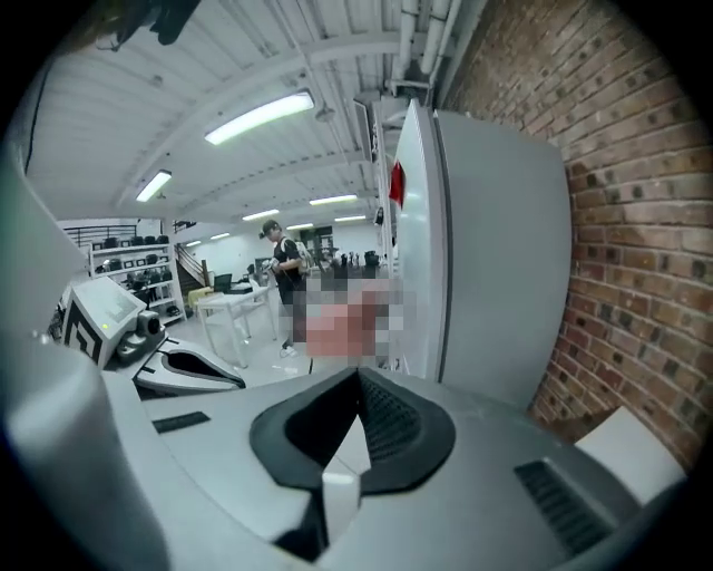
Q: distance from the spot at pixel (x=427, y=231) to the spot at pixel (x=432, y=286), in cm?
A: roughly 12.7 cm
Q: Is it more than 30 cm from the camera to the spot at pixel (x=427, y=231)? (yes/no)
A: Yes
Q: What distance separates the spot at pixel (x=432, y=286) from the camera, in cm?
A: Estimated at 37.0 cm.
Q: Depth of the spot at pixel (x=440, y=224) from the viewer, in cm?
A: Close to 34.2 cm.
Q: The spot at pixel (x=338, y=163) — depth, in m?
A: The camera is 2.561 m from the spot at pixel (x=338, y=163).
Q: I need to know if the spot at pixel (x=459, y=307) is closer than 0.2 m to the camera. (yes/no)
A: No
